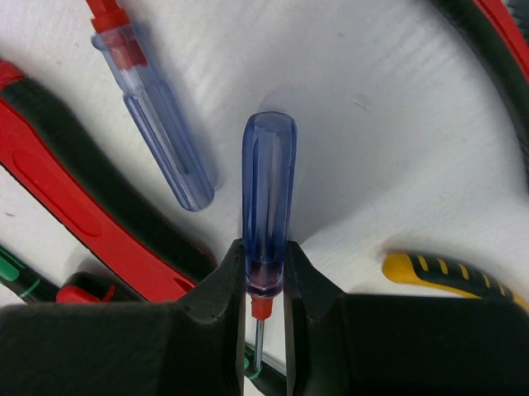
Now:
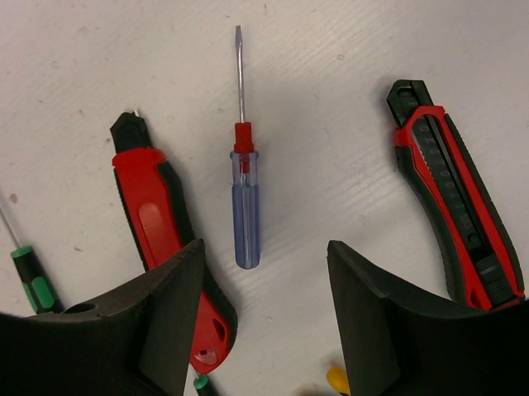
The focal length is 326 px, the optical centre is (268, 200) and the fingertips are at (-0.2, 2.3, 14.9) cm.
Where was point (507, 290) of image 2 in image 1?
out of view
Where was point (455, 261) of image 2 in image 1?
out of view
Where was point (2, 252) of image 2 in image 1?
out of view
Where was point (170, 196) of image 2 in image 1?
[42, 132]
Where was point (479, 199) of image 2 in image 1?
out of view
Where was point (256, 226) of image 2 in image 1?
[194, 150]
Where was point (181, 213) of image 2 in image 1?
[76, 152]
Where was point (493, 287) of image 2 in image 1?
out of view
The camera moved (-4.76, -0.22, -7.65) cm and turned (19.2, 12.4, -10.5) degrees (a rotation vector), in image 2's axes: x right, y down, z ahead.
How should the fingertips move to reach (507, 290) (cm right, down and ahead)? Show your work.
In image 1: out of view, so can't triangulate
Depth ~ 18.6 cm
Right of the camera ~ 13.9 cm
Down from the camera ~ 5.2 cm
From the fingertips = (right, down, depth) - fingertips = (13.9, 5.2, 18.6) - (-0.2, 2.3, 14.9) = (14.1, 2.9, 3.7) cm
Is that point where the fingertips would close? no
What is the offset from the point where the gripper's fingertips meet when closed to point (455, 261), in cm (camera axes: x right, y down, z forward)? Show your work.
In image 1: out of view, so can't triangulate
Depth ~ 18.5 cm
Right of the camera ~ 10.8 cm
Down from the camera ~ 3.5 cm
From the fingertips = (right, down, depth) - fingertips = (10.8, 3.5, 18.5) - (-0.2, 2.3, 14.9) = (11.0, 1.2, 3.6) cm
Is that point where the fingertips would close? no
